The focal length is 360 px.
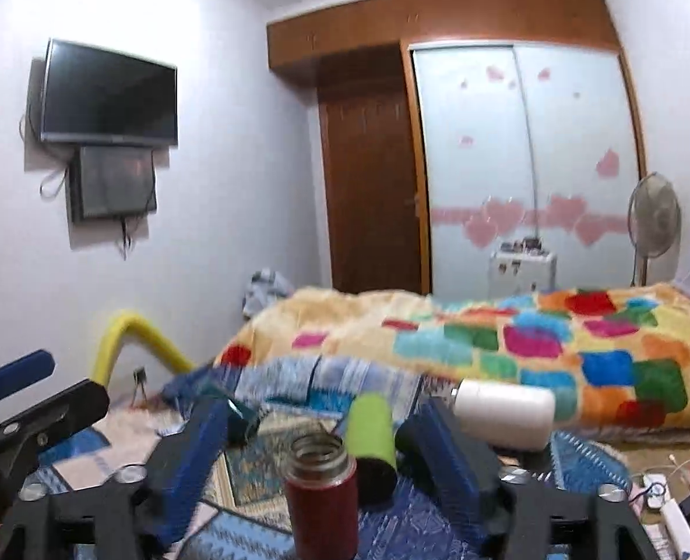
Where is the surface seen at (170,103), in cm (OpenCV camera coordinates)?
(-78.8, -84.9, 139.7)

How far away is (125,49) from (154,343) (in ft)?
4.554

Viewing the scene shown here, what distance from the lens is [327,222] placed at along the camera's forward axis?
3111 mm

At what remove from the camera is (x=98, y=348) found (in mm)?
1153

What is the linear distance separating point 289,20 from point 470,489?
9.799 ft

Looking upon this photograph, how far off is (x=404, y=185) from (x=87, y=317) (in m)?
2.398

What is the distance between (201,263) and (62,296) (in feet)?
2.655

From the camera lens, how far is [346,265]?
3127 millimetres

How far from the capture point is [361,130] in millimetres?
2850

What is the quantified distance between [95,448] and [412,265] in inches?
104.27

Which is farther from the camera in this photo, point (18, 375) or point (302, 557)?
point (302, 557)

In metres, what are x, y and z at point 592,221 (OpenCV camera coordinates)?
(1.519, -0.395, 1.817)

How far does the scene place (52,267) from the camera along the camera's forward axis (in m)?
0.974

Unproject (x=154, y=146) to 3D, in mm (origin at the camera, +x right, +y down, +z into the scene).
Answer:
(-819, -610, 1350)

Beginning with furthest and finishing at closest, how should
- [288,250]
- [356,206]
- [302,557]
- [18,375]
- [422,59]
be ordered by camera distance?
[356,206]
[288,250]
[422,59]
[302,557]
[18,375]

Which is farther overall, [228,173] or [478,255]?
[478,255]

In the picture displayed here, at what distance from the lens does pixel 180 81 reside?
1.533 m

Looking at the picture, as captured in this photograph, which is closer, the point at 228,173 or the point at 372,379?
the point at 372,379

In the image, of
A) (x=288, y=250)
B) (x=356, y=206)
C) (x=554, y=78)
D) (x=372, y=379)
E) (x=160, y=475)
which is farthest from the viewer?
(x=356, y=206)

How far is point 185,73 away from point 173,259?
3.361 ft

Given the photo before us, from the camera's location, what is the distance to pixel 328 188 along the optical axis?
119.96 inches

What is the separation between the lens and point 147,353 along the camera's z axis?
4.578 ft

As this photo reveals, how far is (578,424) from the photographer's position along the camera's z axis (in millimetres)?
583
